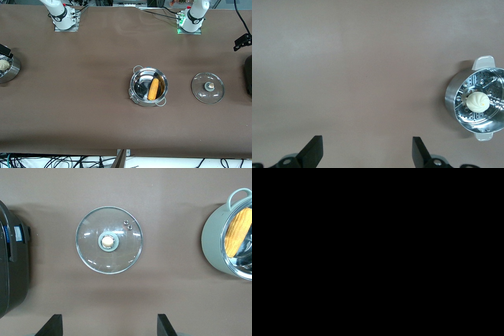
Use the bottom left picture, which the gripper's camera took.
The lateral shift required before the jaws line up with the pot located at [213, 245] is 29 centimeters to the right.
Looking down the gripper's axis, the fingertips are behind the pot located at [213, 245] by 32 centimeters.
